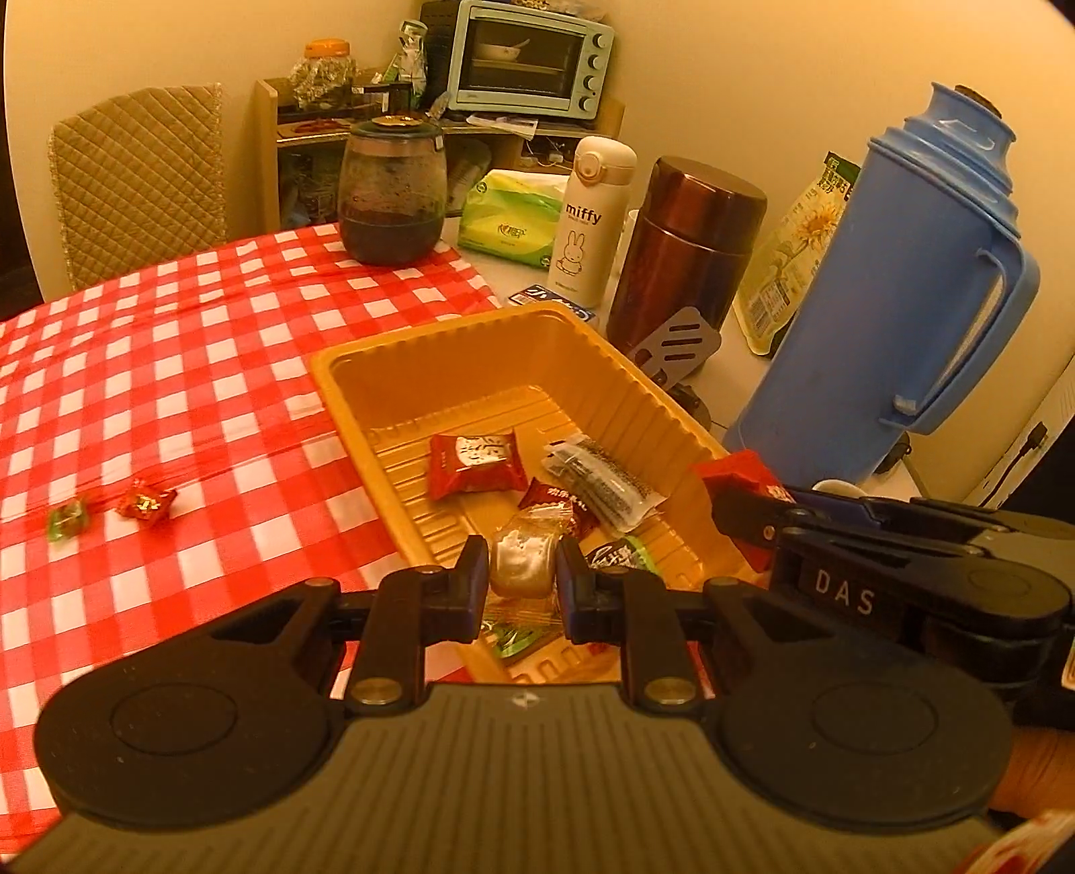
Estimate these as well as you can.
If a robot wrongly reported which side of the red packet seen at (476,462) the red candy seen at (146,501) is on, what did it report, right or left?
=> Right
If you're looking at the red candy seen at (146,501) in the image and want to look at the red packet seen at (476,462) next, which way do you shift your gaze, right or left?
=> Right
